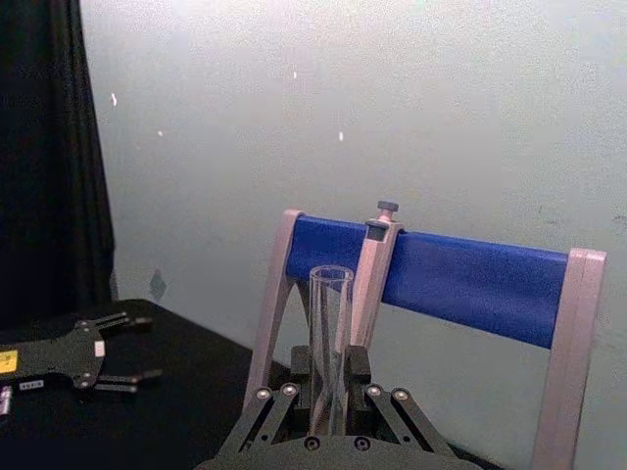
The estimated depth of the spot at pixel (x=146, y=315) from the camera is 81.7 centimetres.
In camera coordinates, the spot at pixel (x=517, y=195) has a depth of 38.7 centimetres.
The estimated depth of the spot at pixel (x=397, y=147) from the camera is 46.2 centimetres.
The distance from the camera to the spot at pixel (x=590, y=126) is 34.2 centimetres.
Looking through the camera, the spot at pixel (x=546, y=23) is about 35.1 centimetres away.
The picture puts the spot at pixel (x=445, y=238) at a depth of 33.2 centimetres.
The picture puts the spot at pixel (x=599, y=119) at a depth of 33.8 centimetres.
